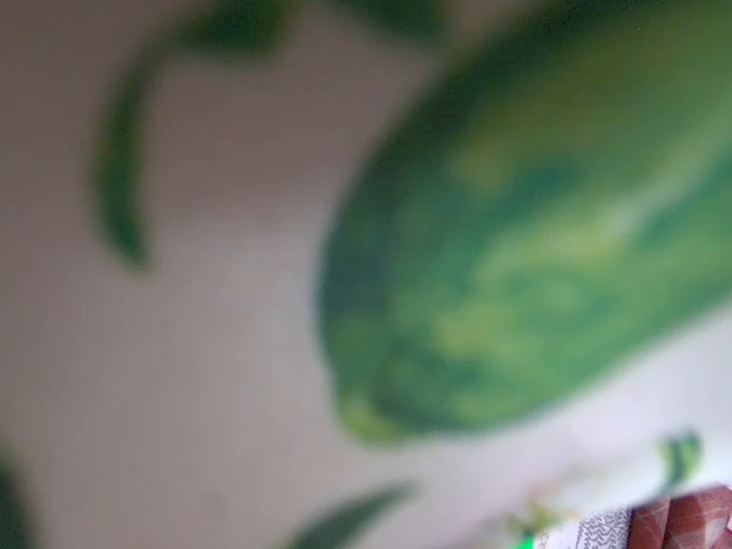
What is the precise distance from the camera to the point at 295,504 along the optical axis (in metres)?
0.123

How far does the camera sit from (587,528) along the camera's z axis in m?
0.396

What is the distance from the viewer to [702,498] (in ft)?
1.516

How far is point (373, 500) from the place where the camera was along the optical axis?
0.445 ft

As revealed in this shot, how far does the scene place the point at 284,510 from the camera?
12.0cm
